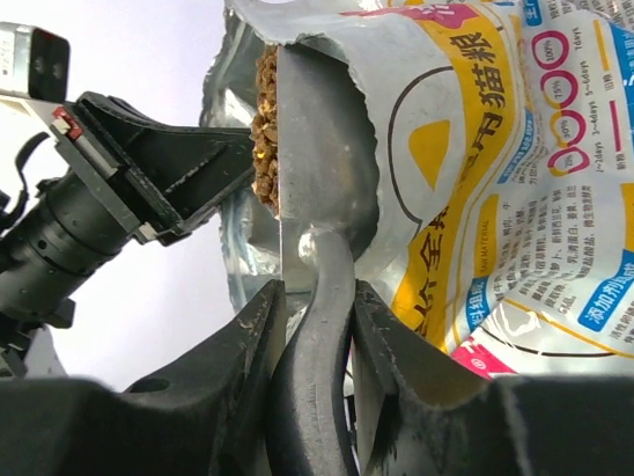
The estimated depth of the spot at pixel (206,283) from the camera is 775 mm.
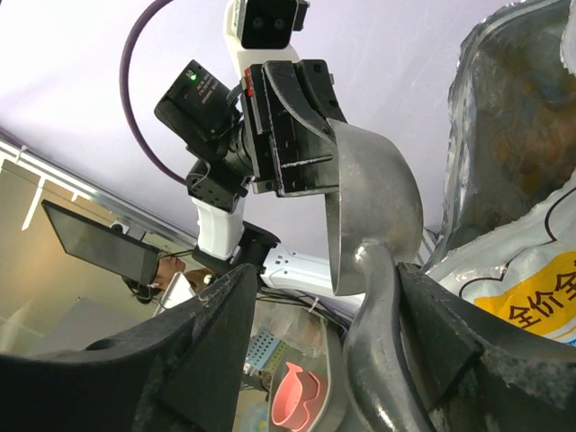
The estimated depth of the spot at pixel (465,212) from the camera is 256 mm.
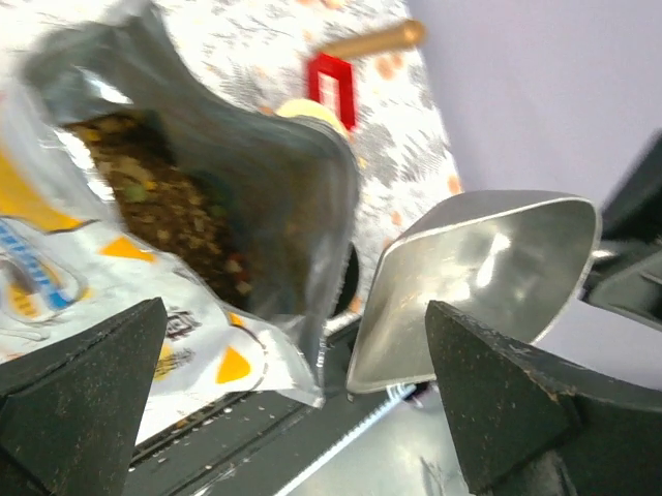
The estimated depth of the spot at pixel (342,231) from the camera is 270 mm.
